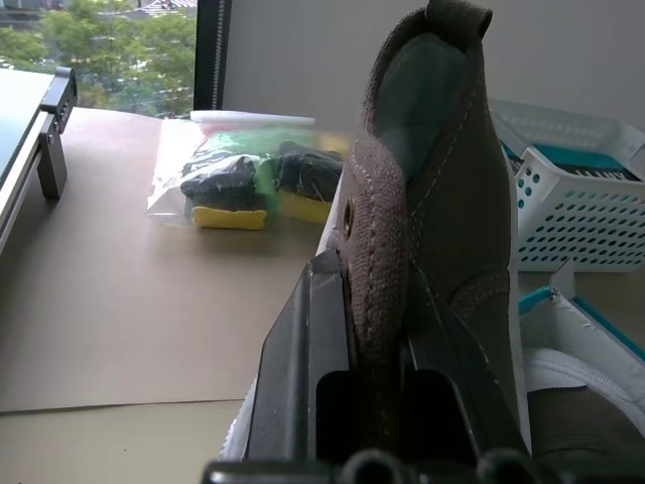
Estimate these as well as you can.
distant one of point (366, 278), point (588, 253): point (588, 253)
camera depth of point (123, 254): 33.8 cm
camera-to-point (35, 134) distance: 32.3 cm
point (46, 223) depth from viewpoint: 34.4 cm
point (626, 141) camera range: 47.6 cm
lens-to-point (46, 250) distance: 32.1 cm
